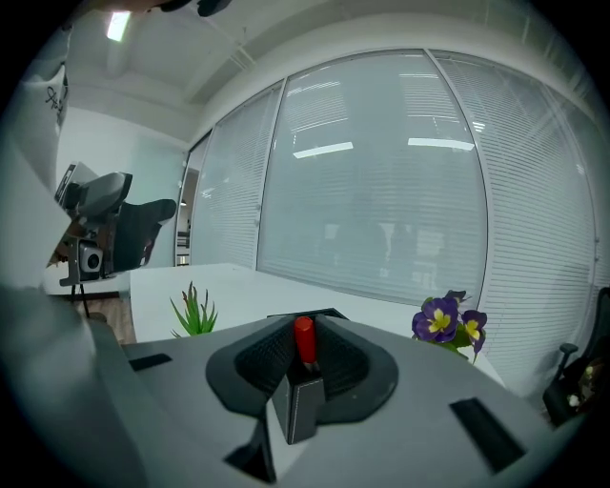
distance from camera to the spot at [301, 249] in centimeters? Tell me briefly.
The spot at [301, 249] appears at a camera distance of 69.1 cm.

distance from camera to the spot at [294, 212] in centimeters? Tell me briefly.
The spot at [294, 212] appears at a camera distance of 71.4 cm.

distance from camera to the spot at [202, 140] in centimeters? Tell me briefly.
The spot at [202, 140] appears at a camera distance of 150.6 cm.

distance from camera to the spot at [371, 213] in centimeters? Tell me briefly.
The spot at [371, 213] appears at a camera distance of 54.4 cm.

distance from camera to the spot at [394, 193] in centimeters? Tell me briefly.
The spot at [394, 193] appears at a camera distance of 49.8 cm.

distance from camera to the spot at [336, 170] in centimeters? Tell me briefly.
The spot at [336, 170] appears at a camera distance of 61.1 cm.

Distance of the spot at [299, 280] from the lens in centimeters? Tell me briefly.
From the lens, the spot at [299, 280] is about 69.5 cm away.

